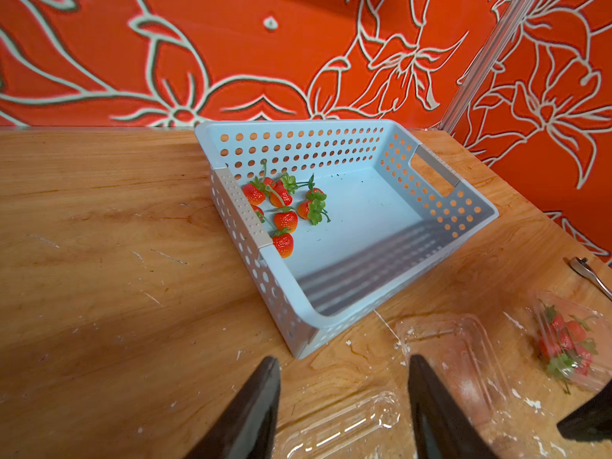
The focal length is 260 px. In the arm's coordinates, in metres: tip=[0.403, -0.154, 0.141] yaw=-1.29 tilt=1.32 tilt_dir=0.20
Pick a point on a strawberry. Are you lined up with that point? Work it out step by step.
Strawberry: pixel (284, 218)
Going straight down, the gripper lands at: (286, 441)
Offset right in the image ≈ -0.034 m
Offset up in the image ≈ 0.181 m
Image right, in the arm's axes = (cos(yaw), sin(yaw)) = (cos(-1.29), sin(-1.29)) = (0.277, -0.961)
Image up, in the arm's axes = (-sin(yaw), cos(yaw)) = (0.961, 0.277)
Move = offset right · image right + offset up · image up = -0.034 · (0.277, -0.961) + 0.181 · (0.961, 0.277) = (0.165, 0.083) m
New position = tip + move = (0.403, -0.154) + (0.165, 0.083) = (0.568, -0.071) m
Distance to move = √(0.165² + 0.083²) = 0.185 m
Lined up (within 0.02 m)? 0.185 ≥ 0.02, so no
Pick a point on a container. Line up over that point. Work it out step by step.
Container: pixel (580, 351)
Going straight down, the gripper lands at: (286, 441)
Offset right in the image ≈ 0.313 m
Offset up in the image ≈ 0.087 m
Image right, in the arm's axes = (cos(yaw), sin(yaw)) = (cos(-1.29), sin(-1.29)) = (0.277, -0.961)
Image up, in the arm's axes = (-sin(yaw), cos(yaw)) = (0.961, 0.277)
Move = offset right · image right + offset up · image up = 0.313 · (0.277, -0.961) + 0.087 · (0.961, 0.277) = (0.170, -0.277) m
New position = tip + move = (0.403, -0.154) + (0.170, -0.277) = (0.573, -0.431) m
Distance to move = √(0.170² + (-0.277)²) = 0.325 m
Already lined up (within 0.02 m)? 0.325 ≥ 0.02, so no
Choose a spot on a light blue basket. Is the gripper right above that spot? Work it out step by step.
Light blue basket: pixel (394, 231)
Going straight down, the gripper lands at: (286, 441)
Offset right in the image ≈ 0.114 m
Offset up in the image ≈ 0.222 m
Image right, in the arm's axes = (cos(yaw), sin(yaw)) = (cos(-1.29), sin(-1.29)) = (0.277, -0.961)
Image up, in the arm's axes = (-sin(yaw), cos(yaw)) = (0.961, 0.277)
Move = offset right · image right + offset up · image up = 0.114 · (0.277, -0.961) + 0.222 · (0.961, 0.277) = (0.245, -0.048) m
New position = tip + move = (0.403, -0.154) + (0.245, -0.048) = (0.648, -0.202) m
Distance to move = √(0.245² + (-0.048)²) = 0.250 m
Lined up (within 0.02 m)? 0.250 ≥ 0.02, so no
